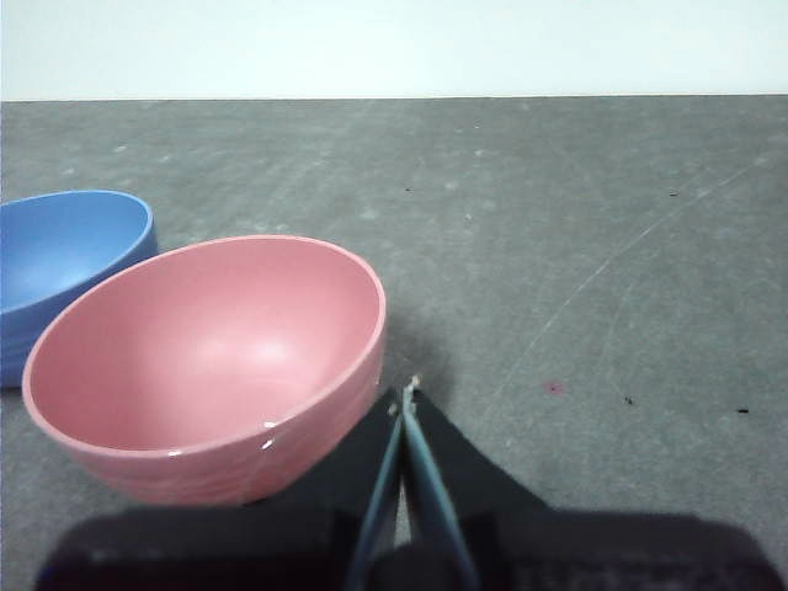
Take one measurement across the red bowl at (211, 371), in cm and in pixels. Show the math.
Physical span ≈ 13.4 cm
Edges: (24, 369), (381, 369)
Span in pixels = 381 - 24 = 357 px
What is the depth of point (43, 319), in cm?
27.1
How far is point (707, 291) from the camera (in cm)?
35.8
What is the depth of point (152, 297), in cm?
27.7
